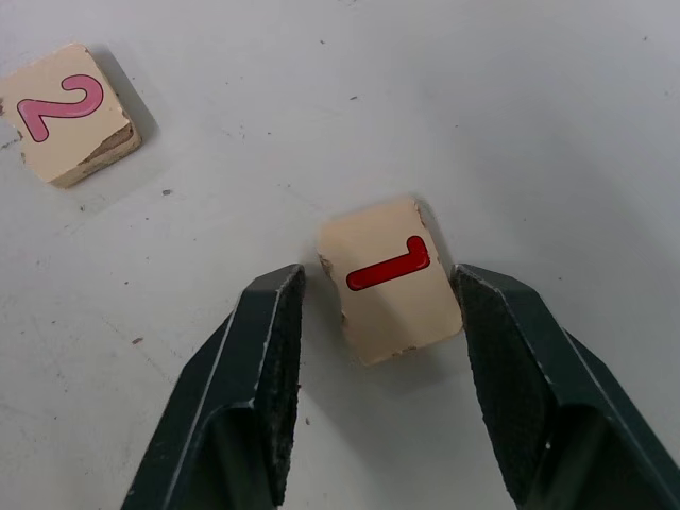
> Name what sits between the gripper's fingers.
A beige block with a red 1
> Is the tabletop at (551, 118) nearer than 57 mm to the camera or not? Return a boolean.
false
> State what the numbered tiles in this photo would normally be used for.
Numbered tiles like these are normally used for learning to count or for playing number games.
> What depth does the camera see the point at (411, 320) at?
I'd say 97 mm.
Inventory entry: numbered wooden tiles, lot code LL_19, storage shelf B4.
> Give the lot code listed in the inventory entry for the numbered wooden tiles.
The lot code listed for the numbered wooden tiles is LL_19.
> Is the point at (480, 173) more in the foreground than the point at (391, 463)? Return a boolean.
false
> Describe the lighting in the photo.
Soft and even, with faint shadows
